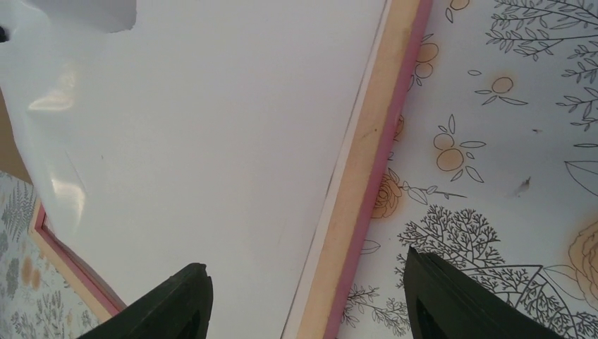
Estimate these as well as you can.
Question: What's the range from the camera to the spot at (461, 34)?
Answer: The distance between the lens and the spot at (461, 34) is 0.16 meters.

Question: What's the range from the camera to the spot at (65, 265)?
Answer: The distance between the lens and the spot at (65, 265) is 0.34 meters.

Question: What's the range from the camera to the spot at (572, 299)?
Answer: The distance between the lens and the spot at (572, 299) is 0.12 meters.

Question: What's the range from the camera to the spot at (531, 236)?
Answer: The distance between the lens and the spot at (531, 236) is 0.13 meters.

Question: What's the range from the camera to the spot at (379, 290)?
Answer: The distance between the lens and the spot at (379, 290) is 0.17 meters.

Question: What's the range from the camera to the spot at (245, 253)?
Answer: The distance between the lens and the spot at (245, 253) is 0.22 meters.

